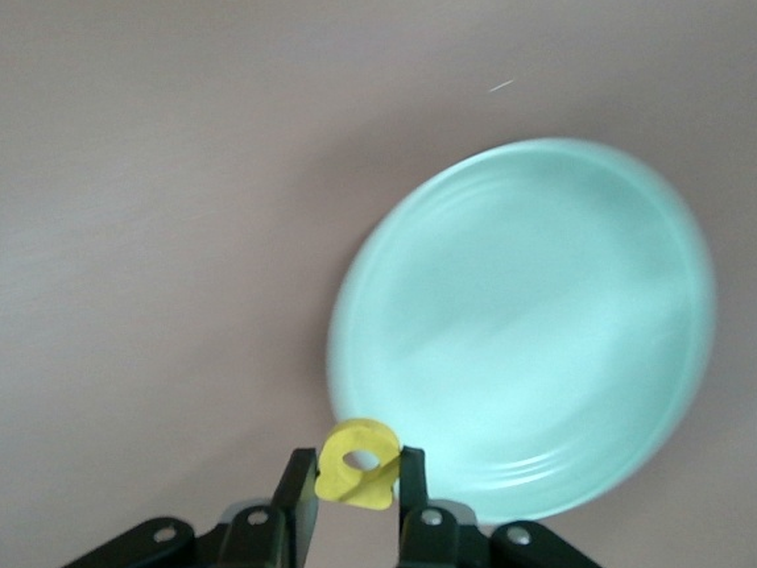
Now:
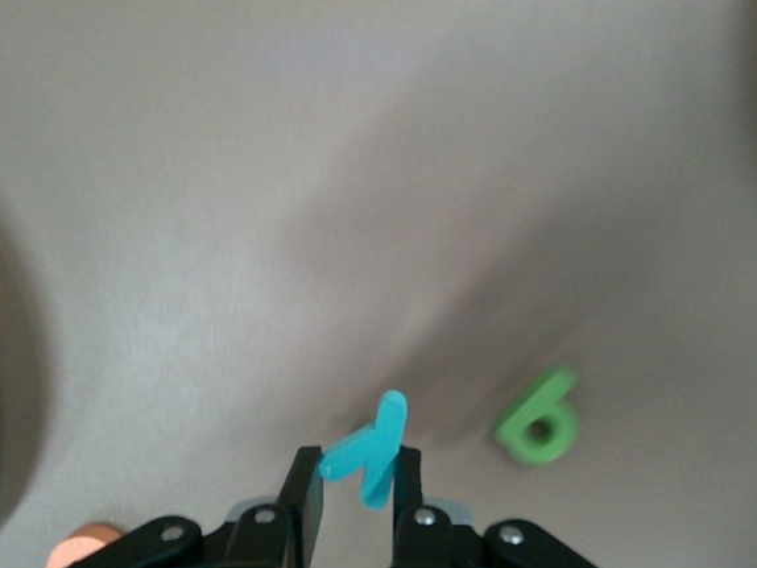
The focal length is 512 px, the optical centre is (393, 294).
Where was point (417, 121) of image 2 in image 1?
[63, 372]
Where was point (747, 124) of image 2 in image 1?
[311, 402]
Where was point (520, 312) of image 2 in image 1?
[133, 504]
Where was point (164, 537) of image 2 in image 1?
on the gripper
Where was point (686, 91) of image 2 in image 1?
[270, 377]
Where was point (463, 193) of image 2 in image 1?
[96, 423]
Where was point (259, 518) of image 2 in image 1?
on the gripper
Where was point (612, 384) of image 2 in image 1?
hidden
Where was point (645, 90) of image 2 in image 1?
[241, 372]
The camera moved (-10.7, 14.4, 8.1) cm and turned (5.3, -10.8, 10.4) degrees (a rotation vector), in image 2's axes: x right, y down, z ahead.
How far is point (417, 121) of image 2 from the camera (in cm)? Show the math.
Match in image 1: (63, 372)
Lens distortion: small
With the camera's turn undone = (63, 372) rotated by (-5.3, 10.8, -10.4) degrees = (202, 458)
Shift in y = 458 − 121 = 337 px
Pixels from centre = 458 − 294 = 164 px
Depth = (focal length × move down − pixels from centre × move ahead) ÷ shift = (512 × 14.4 − 164 × 8.1) ÷ 337 = (7372.8 − 1328.4) ÷ 337 = 6044.4 ÷ 337 = 17.9 cm
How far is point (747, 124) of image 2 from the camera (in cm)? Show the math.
Match in image 1: (311, 402)
Lens distortion: small
With the camera's turn undone = (311, 402) rotated by (-5.3, 10.8, -10.4) degrees = (432, 456)
Shift in y = 456 − 124 = 332 px
Pixels from centre = 456 − 294 = 162 px
Depth = (focal length × move down − pixels from centre × move ahead) ÷ shift = (512 × 14.4 − 162 × 8.1) ÷ 332 = (7372.8 − 1312.2) ÷ 332 = 6060.6 ÷ 332 = 18.3 cm
